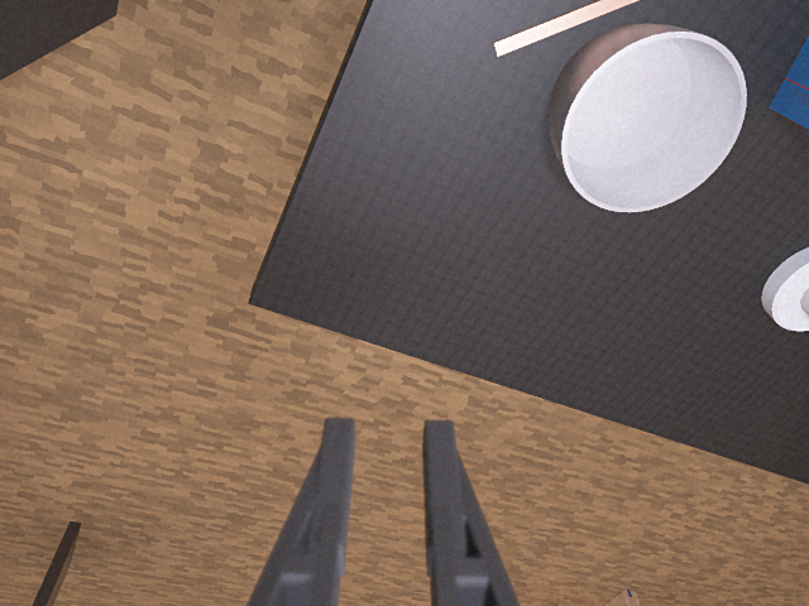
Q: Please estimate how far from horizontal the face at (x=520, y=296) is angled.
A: 0 deg.
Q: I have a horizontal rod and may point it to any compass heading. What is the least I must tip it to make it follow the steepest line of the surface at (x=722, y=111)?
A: 86 deg.
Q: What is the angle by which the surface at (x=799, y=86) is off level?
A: 90 deg.
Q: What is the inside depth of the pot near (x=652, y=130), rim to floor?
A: 5.6 centimeters.
